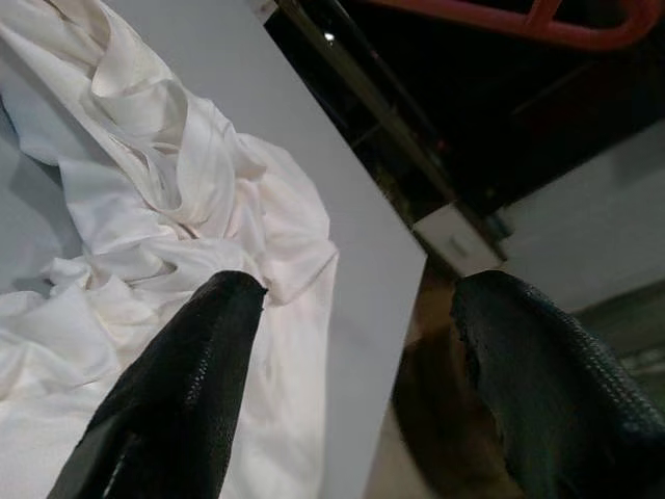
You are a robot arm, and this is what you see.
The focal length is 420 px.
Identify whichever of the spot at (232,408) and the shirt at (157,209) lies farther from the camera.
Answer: shirt at (157,209)
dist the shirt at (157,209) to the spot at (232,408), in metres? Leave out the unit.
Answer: 0.173
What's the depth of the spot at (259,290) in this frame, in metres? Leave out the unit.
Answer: 0.103
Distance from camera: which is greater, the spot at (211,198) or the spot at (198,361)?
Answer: spot at (211,198)
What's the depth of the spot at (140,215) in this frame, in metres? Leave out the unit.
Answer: 0.217
